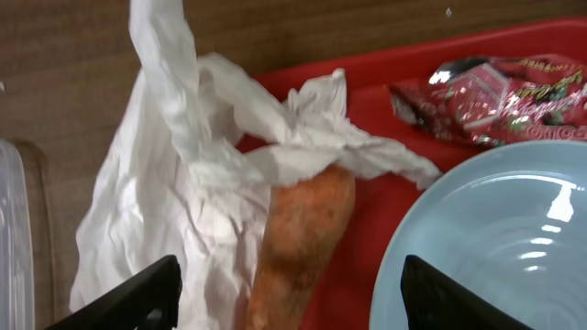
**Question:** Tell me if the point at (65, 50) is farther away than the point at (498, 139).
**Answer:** Yes.

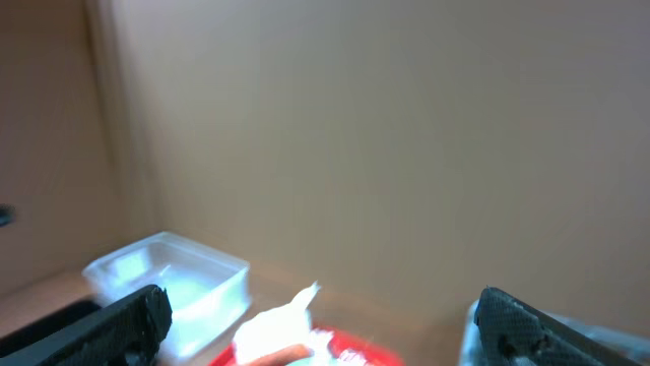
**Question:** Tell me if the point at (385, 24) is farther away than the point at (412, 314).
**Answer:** No.

